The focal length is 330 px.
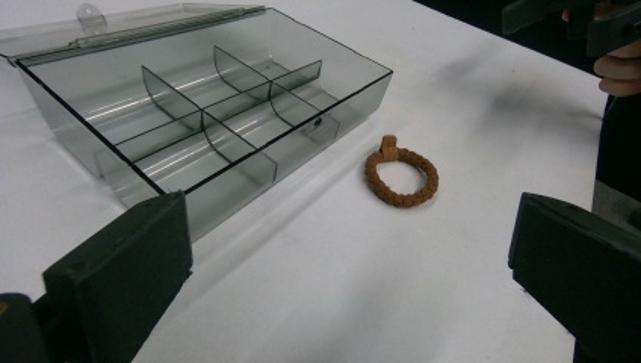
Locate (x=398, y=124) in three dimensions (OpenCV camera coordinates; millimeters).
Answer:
(65, -47, 273)

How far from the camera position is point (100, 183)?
173 millimetres

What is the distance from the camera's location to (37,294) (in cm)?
12.9

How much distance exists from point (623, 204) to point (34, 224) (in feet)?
6.021

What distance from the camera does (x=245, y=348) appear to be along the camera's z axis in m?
0.134

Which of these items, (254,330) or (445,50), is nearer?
(254,330)

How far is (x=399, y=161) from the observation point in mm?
239

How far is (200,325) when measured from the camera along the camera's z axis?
13.6 centimetres

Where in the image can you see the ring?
(402, 176)

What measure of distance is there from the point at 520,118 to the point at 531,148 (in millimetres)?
52

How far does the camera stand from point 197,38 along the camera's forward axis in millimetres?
235

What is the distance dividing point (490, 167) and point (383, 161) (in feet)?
0.305

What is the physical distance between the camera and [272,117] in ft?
0.788

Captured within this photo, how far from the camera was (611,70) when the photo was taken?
27.4 centimetres

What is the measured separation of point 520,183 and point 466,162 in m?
0.044

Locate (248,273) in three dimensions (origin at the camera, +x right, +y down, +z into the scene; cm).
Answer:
(-3.4, 4.4, 15.7)

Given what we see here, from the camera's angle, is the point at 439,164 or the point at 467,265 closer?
the point at 467,265

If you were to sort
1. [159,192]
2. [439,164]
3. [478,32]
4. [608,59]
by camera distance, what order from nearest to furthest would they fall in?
[159,192]
[439,164]
[608,59]
[478,32]
